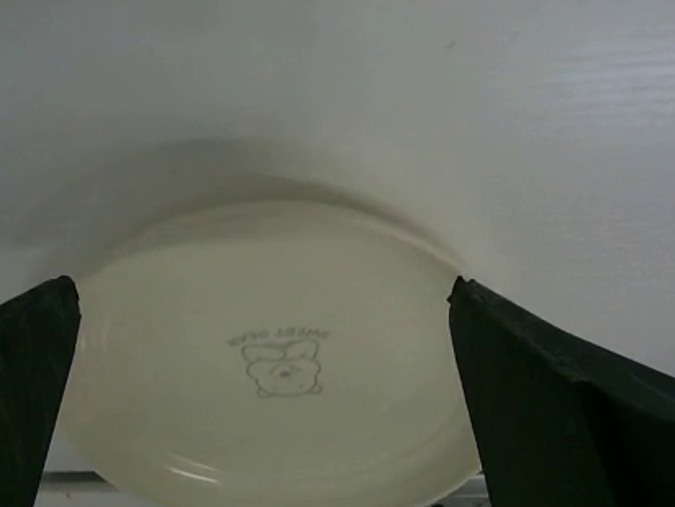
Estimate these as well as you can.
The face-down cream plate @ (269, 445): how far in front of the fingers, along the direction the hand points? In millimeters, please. 35
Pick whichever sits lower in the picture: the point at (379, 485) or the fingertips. the point at (379, 485)
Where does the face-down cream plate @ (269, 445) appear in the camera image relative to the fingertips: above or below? below
